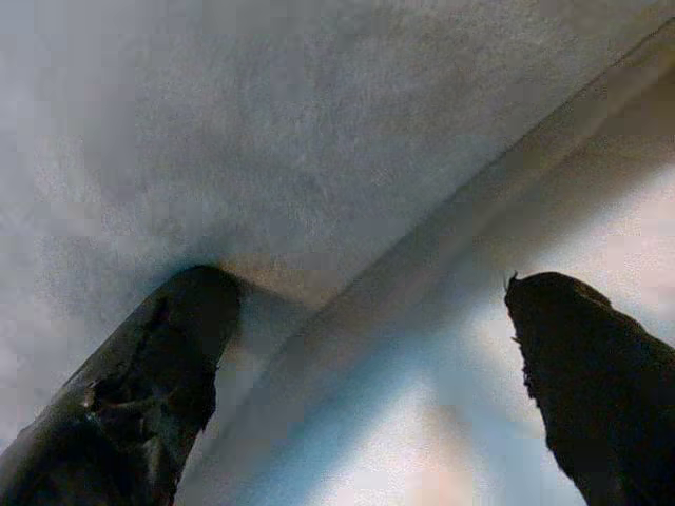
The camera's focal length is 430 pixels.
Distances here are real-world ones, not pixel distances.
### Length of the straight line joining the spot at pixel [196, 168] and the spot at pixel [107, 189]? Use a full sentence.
Going straight from the spot at pixel [196, 168] to the spot at pixel [107, 189] covers 2 centimeters.

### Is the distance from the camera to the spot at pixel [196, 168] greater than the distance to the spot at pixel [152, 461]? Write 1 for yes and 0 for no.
1

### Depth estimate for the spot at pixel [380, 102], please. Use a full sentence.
Along the camera's viewing axis, the spot at pixel [380, 102] is 8 centimeters out.

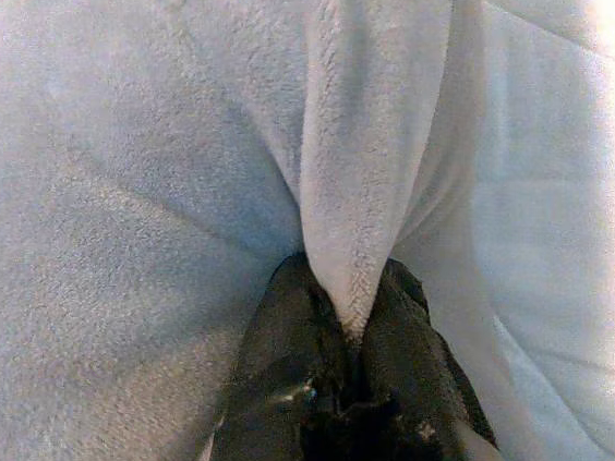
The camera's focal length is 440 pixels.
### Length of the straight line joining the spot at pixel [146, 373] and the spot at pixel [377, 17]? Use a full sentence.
Going straight from the spot at pixel [146, 373] to the spot at pixel [377, 17] covers 7 centimeters.

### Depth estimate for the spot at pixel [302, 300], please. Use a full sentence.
Along the camera's viewing axis, the spot at pixel [302, 300] is 7 centimeters out.

